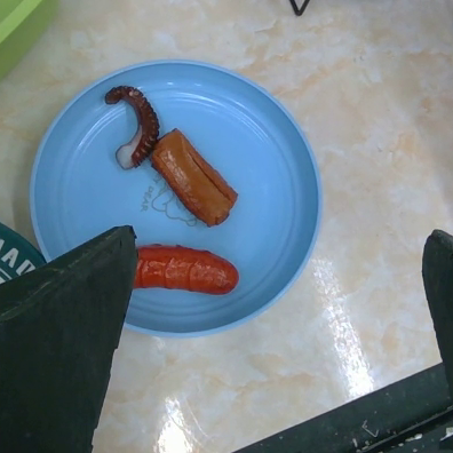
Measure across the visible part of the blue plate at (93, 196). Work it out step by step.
Real span ≈ 19.9 cm
Edges: (71, 102), (289, 287)
Span in the image = √((289 − 71)² + (287 − 102)²) = 286 px
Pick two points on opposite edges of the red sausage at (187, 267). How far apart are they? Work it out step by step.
Real span ≈ 2.7 cm
Edges: (185, 289), (189, 248)
Span in the image = √((189 − 185)² + (289 − 248)²) = 41 px
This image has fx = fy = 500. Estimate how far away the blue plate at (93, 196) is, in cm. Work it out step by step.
Depth = focal length × real span ÷ span in the image = 500 × 19.9 ÷ 286 = 34.8 cm
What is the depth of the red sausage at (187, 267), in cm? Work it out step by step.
Depth = focal length × real span ÷ span in the image = 500 × 2.7 ÷ 41 = 32.9 cm
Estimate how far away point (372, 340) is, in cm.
37.3
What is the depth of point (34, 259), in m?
0.309
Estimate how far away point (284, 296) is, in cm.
36.5
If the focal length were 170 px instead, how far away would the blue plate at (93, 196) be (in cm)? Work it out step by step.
Depth = focal length × real span ÷ span in the image = 170 × 19.9 ÷ 286 = 11.8 cm
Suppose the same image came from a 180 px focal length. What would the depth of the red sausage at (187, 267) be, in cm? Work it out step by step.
Depth = focal length × real span ÷ span in the image = 180 × 2.7 ÷ 41 = 11.9 cm
